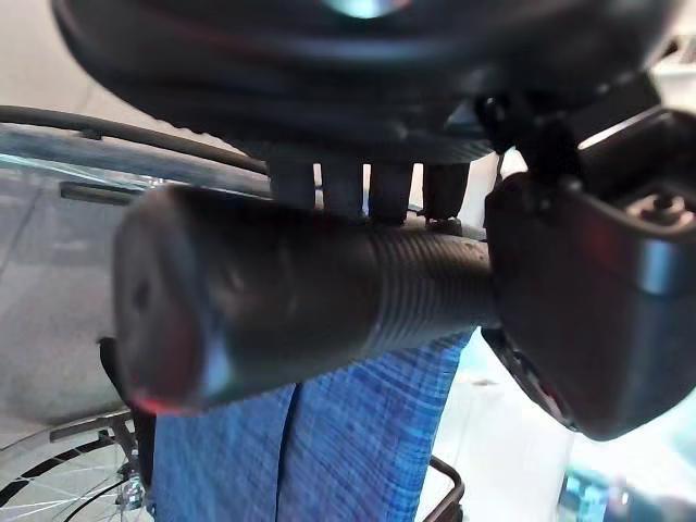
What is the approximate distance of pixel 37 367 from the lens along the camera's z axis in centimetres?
54.0

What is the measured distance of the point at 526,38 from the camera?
0.05 meters

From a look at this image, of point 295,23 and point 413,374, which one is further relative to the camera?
point 413,374

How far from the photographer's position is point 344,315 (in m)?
0.06

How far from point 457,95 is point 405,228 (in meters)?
0.04

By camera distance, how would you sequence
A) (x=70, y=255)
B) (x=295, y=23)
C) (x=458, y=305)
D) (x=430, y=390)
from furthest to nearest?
(x=70, y=255) → (x=430, y=390) → (x=458, y=305) → (x=295, y=23)

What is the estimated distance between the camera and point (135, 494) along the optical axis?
0.72 meters

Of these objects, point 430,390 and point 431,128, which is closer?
point 431,128

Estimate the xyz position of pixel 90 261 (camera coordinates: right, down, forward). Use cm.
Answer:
(-47.4, -2.3, 57.2)

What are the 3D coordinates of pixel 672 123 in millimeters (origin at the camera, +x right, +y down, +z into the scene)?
(53, -26, 56)

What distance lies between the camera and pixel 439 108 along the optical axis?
0.06 m

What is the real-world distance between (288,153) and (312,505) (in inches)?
20.40

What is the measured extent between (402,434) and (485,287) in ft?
1.12

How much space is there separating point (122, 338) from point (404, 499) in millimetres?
415

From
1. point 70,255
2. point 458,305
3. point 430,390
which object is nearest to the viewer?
point 458,305

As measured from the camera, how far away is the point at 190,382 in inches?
2.06

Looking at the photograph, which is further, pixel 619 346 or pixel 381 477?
pixel 381 477

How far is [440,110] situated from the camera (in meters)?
0.06

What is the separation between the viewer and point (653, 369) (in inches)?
2.40

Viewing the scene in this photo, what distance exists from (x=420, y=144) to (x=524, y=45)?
23 millimetres

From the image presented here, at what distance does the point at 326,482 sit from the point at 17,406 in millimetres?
523

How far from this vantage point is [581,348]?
6.9 centimetres

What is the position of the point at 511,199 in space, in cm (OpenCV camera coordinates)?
(3.3, -1.7, 7.3)
